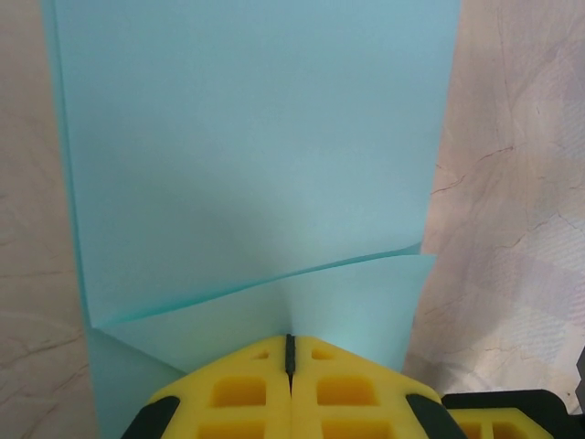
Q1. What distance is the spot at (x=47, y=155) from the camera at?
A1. 5.3 cm

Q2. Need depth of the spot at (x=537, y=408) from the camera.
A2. 11.5 cm

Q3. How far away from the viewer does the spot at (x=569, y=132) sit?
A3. 17.6 cm

